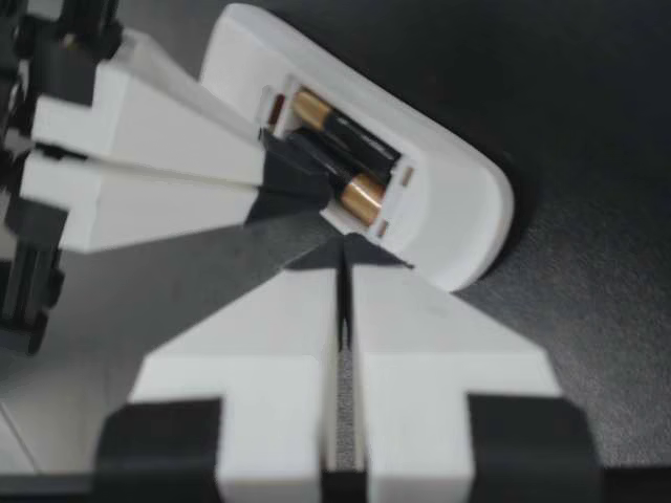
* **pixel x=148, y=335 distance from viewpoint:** 359 mm
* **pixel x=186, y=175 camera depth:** 176 mm
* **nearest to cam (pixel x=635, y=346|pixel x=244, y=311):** Pixel x=244, y=311
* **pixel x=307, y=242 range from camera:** 272 mm
